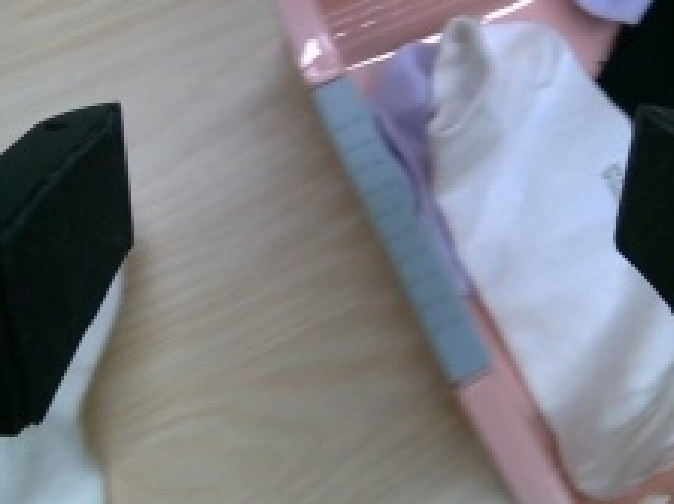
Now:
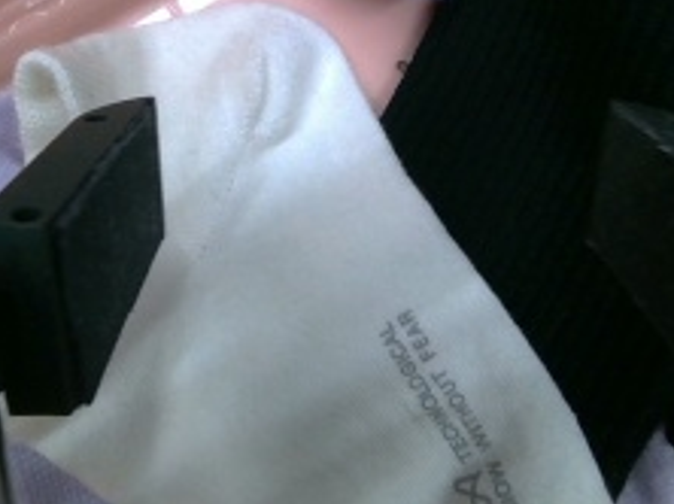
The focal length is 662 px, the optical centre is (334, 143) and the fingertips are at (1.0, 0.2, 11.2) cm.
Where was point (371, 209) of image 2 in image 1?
[592, 119]
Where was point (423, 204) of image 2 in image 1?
[621, 118]
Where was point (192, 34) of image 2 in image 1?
[499, 30]
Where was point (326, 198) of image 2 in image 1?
[568, 113]
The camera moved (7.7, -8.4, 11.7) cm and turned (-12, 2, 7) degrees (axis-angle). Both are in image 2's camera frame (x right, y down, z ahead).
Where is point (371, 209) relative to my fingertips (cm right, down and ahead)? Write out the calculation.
In image 1: (592, 119)
Lens distortion: small
Without the rotation = (592, 119) rotated by (12, -2, -7) degrees = (561, -53)
Disparity in y = -53 - 209 = -262 px
Pixels from centre = -53 - 143 = -196 px
Depth = (focal length * move down - pixels from centre * move ahead) / disparity = (662 * (-8.4) - (-196) * 11.7) / (-262) = (-5560.8 - (-2293.2)) / (-262) = -3267.6 / (-262) = 12.5 cm
Right of the camera = (x - centre x) * depth / focal length = (371 - 334) * 12.5 / 662 = 0.7 cm
Down from the camera = (y - centre y) * depth / focal length = (209 - 143) * 12.5 / 662 = 1.2 cm
From the fingertips = (right, down, depth) - fingertips = (0.7, 1.2, 12.5) - (1.0, 0.2, 11.2) = (-0.3, 1.0, 1.3) cm
Between the fingers? maybe
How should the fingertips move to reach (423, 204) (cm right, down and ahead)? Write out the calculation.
In image 1: (621, 118)
Lens distortion: small
Without the rotation = (621, 118) rotated by (12, -2, -7) degrees = (590, -57)
Disparity in y = -57 - 204 = -261 px
Pixels from centre = -57 - 143 = -200 px
Depth = (focal length * move down - pixels from centre * move ahead) / disparity = (662 * (-8.4) - (-200) * 11.7) / (-261) = (-5560.8 - (-2340)) / (-261) = -3220.8 / (-261) = 12.3 cm
Right of the camera = (x - centre x) * depth / focal length = (423 - 334) * 12.3 / 662 = 1.7 cm
Down from the camera = (y - centre y) * depth / focal length = (204 - 143) * 12.3 / 662 = 1.1 cm
From the fingertips = (right, down, depth) - fingertips = (1.7, 1.1, 12.3) - (1.0, 0.2, 11.2) = (0.7, 0.9, 1.1) cm
Between the fingers? maybe
